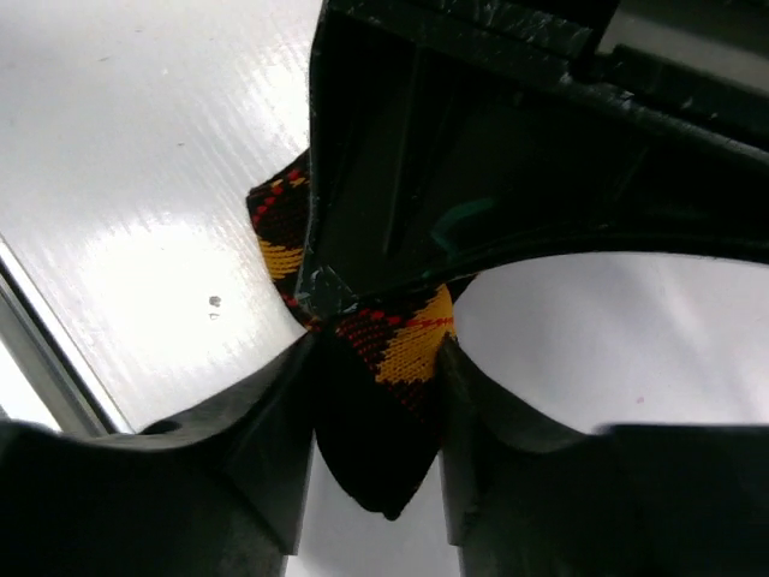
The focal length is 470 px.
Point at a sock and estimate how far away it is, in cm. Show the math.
Pixel: (377, 396)
Edge pixels: (321, 344), (451, 305)
Size in the image = √((451 - 321)² + (344 - 305)²) = 136 px
True size ≈ 3.7 cm
Distance = focal length · true size / size in the image = 470 · 3.7 / 136 = 12.8 cm
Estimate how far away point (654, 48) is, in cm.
6.2
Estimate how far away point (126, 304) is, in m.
0.156
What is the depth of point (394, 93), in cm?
9.9
